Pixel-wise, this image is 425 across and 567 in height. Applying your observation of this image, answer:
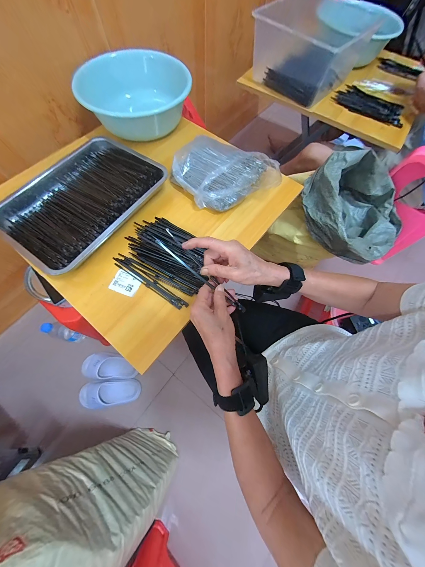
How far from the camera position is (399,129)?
0.630 metres

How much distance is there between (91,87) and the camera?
1.612 ft

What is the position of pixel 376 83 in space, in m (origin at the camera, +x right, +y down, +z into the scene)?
(0.608, -0.738, 0.707)

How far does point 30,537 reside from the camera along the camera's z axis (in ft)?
0.891

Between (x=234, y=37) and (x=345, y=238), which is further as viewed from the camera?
(x=234, y=37)

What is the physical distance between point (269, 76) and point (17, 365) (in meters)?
1.443

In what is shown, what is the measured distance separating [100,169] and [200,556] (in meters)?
1.196

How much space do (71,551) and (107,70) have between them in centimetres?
99.1

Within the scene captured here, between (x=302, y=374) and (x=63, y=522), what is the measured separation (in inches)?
18.33

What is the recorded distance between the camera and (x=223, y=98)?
3.793 ft

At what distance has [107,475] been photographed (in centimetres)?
45.4

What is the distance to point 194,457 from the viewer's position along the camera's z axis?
0.698 metres

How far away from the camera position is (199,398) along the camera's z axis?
757 mm

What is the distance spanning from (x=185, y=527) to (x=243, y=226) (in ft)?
3.219

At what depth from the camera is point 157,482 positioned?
0.531 m

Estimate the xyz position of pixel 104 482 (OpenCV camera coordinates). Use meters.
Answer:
(-0.247, 0.455, 0.437)

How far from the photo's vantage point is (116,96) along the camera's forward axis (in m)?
0.539

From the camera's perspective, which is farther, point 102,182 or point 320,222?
point 320,222

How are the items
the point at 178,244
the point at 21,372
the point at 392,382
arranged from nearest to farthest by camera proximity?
the point at 392,382
the point at 178,244
the point at 21,372

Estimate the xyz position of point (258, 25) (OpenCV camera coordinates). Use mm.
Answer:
(130, -724, 537)

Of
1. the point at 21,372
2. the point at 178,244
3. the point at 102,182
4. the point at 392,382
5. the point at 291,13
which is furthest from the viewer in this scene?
the point at 21,372

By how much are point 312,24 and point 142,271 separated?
3.314ft

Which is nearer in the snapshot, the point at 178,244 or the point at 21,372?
the point at 178,244
